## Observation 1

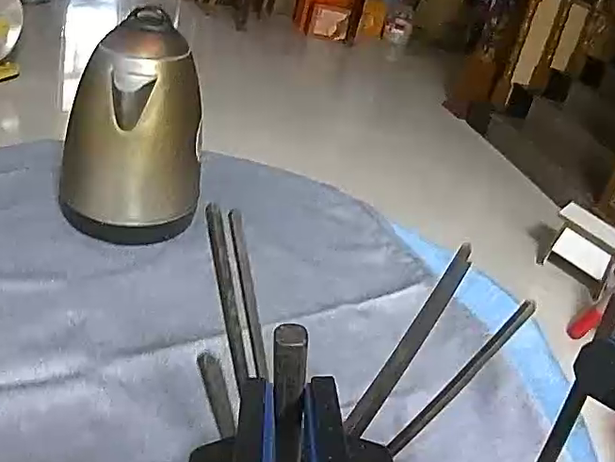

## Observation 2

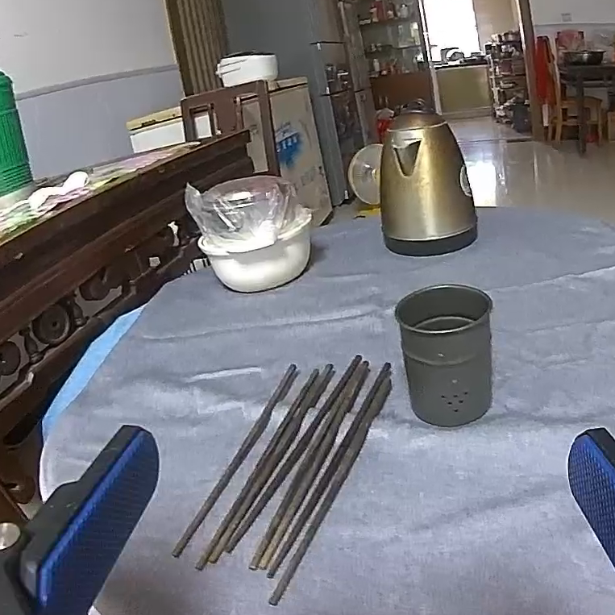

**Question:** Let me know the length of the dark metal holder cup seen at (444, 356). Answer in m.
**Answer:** Probably 0.126 metres.

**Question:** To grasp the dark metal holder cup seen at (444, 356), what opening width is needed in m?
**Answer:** Around 0.075 metres across.

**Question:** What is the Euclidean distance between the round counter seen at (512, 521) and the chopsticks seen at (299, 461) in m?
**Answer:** ~0.188 metres

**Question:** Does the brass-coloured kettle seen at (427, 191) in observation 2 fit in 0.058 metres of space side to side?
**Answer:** No

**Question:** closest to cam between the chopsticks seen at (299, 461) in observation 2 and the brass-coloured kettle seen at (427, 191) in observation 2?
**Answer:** The chopsticks, it seems.

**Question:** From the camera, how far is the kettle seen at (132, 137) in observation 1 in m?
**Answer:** 0.540 metres or so.

